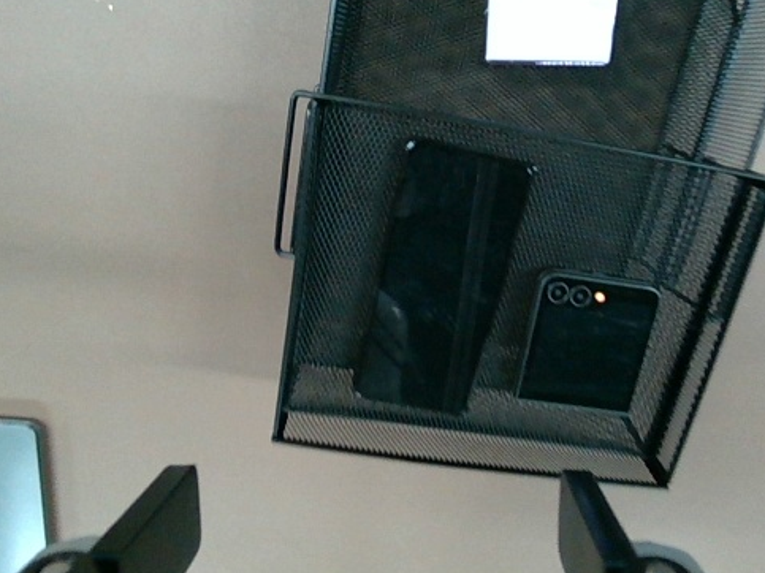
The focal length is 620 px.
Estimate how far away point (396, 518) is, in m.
0.56
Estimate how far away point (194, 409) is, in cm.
51.9
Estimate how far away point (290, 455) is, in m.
0.54
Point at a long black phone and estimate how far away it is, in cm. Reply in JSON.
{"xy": [442, 273], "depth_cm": 34.5}
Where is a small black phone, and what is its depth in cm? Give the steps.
Location: (585, 341)
Endpoints: (533, 330), (642, 357)
Size in pixels = √((642 − 533)² + (357 − 330)²) = 112 px
Real size ≈ 6.8 cm
Distance = focal length × real size ÷ size in pixels = 620 × 6.8 ÷ 112 = 37.6 cm
